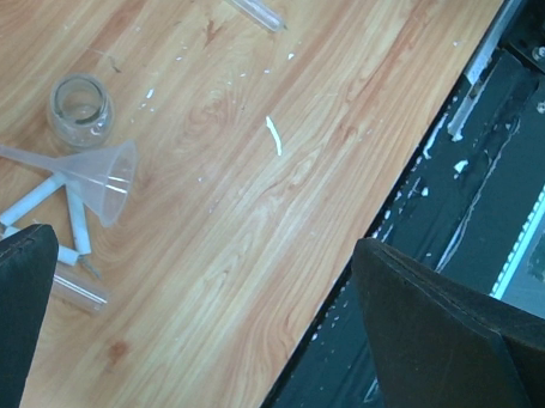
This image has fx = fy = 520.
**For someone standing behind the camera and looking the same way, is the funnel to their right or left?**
left

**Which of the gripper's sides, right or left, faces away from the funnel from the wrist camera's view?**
right

